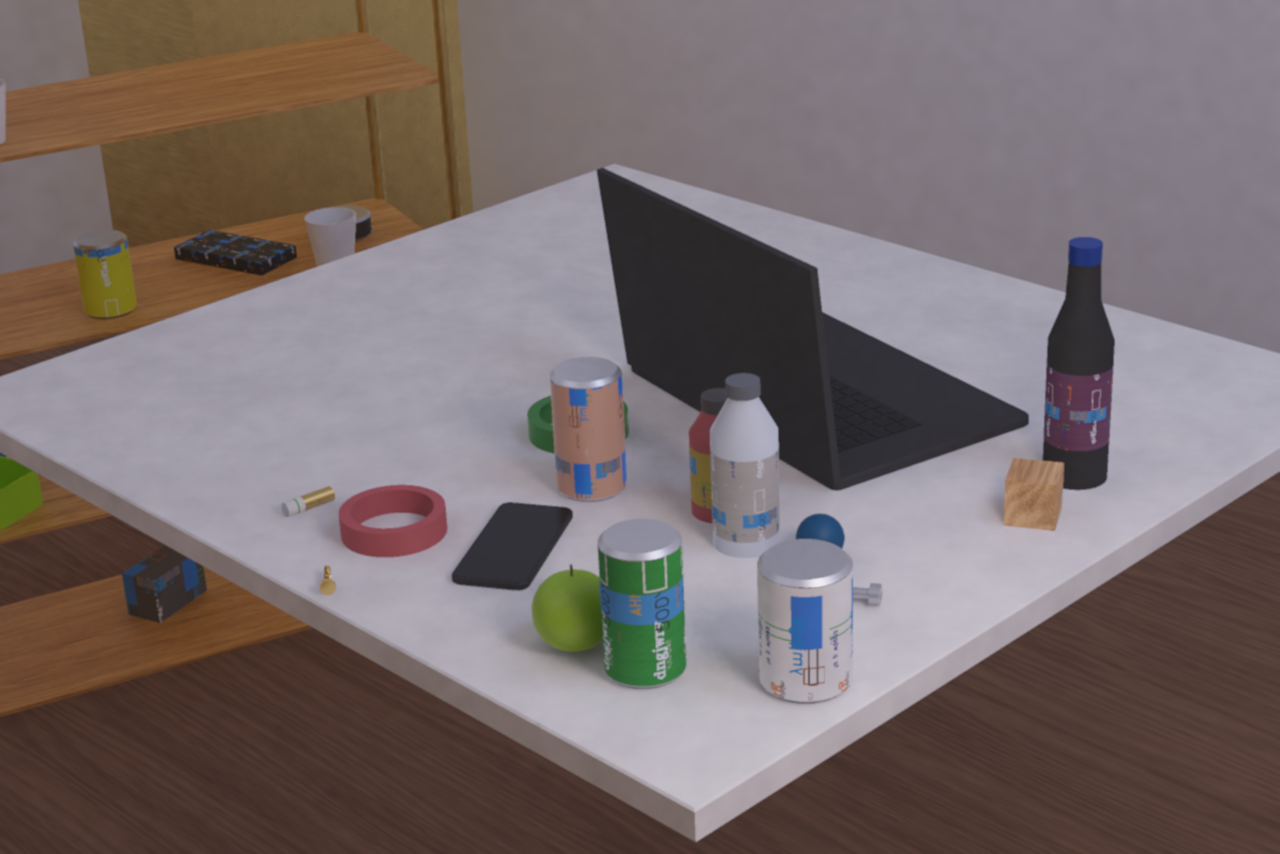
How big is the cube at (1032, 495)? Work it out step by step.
Physical size ≈ 6.1 cm
Opposite edges: (1030, 528), (1036, 460)
Size in pixels = √((1036 − 1030)² + (528 − 460)²) = 68 px
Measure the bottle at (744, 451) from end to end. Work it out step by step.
Physical size ≈ 16.5 cm
Opposite edges: (743, 373), (746, 557)
Size in pixels = √((746 − 743)² + (557 − 373)²) = 184 px
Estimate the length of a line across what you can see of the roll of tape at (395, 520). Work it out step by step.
Physical size ≈ 9.4 cm
Opposite edges: (340, 525), (446, 516)
Size in pixels = √((446 − 340)² + (525 − 516)²) = 106 px
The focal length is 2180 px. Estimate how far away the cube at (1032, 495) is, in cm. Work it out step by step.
Depth = focal length × physical size / size in pixels = 2180 × 6.1 / 68 = 195.6 cm
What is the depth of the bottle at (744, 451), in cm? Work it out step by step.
Depth = focal length × physical size / size in pixels = 2180 × 16.5 / 184 = 195.5 cm
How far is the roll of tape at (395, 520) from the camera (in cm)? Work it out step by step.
Depth = focal length × physical size / size in pixels = 2180 × 9.4 / 106 = 193.3 cm
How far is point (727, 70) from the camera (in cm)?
408.6
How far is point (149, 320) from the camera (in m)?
3.069
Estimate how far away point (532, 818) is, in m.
2.890
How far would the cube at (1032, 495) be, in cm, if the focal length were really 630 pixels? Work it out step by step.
Depth = focal length × physical size / size in pixels = 630 × 6.1 / 68 = 56.5 cm
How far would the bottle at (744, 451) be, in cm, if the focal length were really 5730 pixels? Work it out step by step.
Depth = focal length × physical size / size in pixels = 5730 × 16.5 / 184 = 513.8 cm
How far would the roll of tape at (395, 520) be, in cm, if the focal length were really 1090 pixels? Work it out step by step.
Depth = focal length × physical size / size in pixels = 1090 × 9.4 / 106 = 96.7 cm
